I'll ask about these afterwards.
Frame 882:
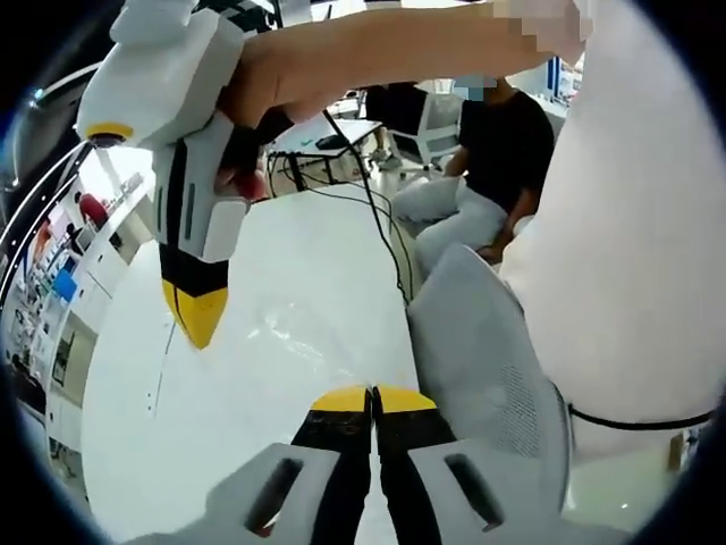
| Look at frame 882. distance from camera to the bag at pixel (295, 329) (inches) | 17 |
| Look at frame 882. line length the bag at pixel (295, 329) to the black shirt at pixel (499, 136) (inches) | 33 |
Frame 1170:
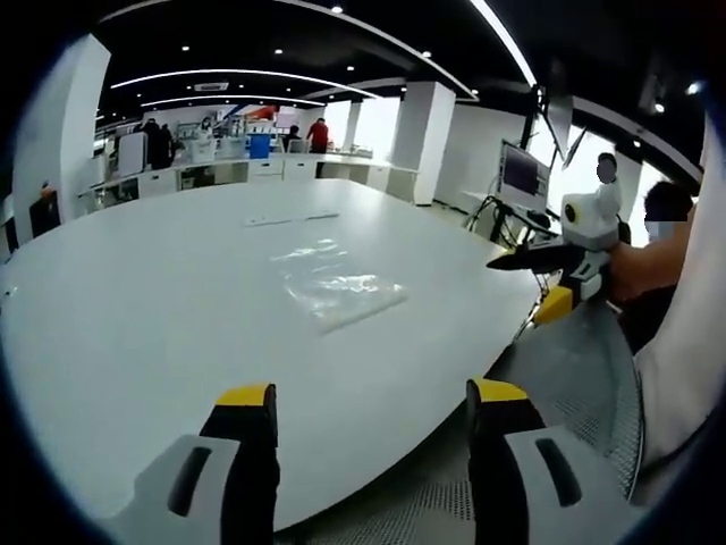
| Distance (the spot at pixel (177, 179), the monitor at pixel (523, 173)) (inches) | 107 |
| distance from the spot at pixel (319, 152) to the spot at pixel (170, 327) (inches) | 182 |
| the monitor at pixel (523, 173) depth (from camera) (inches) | 31 |
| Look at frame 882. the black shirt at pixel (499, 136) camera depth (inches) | 25 |
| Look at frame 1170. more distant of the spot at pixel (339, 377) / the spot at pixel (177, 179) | spot at pixel (177, 179) |
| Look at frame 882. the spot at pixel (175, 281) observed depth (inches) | 4 |
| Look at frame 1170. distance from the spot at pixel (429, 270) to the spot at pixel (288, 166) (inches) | 96 |
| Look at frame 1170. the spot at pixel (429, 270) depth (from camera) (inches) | 20 |
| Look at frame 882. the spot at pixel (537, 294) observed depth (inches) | 8 |
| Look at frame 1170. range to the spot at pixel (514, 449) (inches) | 2 |
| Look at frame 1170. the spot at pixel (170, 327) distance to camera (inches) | 9 |
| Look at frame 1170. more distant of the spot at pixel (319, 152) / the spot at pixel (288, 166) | spot at pixel (319, 152) |
